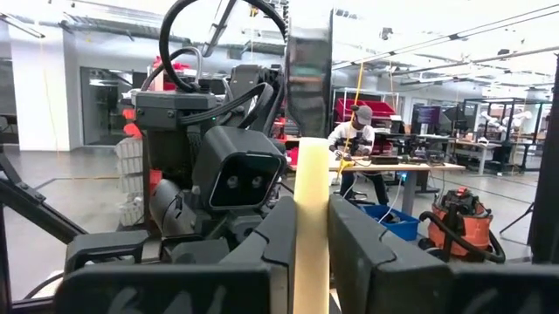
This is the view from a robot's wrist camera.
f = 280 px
**Question:** Is the spot at (161, 198) less than 30 cm away from where the picture was taken?
**Answer:** yes

**Question:** Is the spot at (185, 146) less than 10 cm away from where the picture was taken?
**Answer:** no

**Question:** Is the spot at (452, 34) less than 1000 cm away from where the picture was taken?
**Answer:** yes

**Question:** Is the spot at (37, 145) less than 300 cm away from where the picture was taken?
**Answer:** no

**Question:** Is the spot at (224, 217) less than 50 cm away from where the picture was taken?
**Answer:** yes

**Question:** Is the spot at (66, 122) less than 960 cm away from where the picture was taken?
**Answer:** yes

